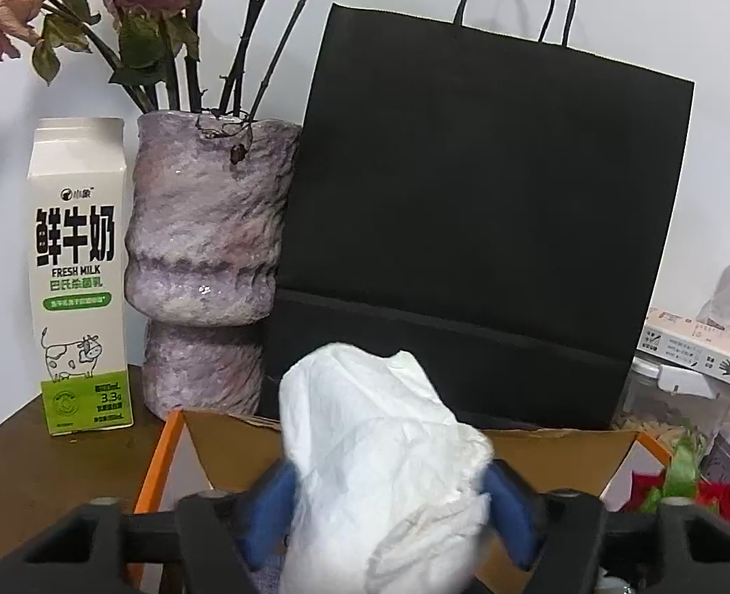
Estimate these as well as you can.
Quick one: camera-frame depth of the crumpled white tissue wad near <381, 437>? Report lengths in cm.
Approximately 13.6cm.
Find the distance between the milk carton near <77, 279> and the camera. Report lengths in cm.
That's 31.7cm.
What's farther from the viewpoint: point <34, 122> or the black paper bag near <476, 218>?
Looks like point <34, 122>.
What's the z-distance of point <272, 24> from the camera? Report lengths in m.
Somewhere near 0.400m.
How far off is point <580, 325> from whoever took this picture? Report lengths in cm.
32.3cm from the camera.
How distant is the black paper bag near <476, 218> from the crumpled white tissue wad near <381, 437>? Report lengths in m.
My estimate is 0.216m.
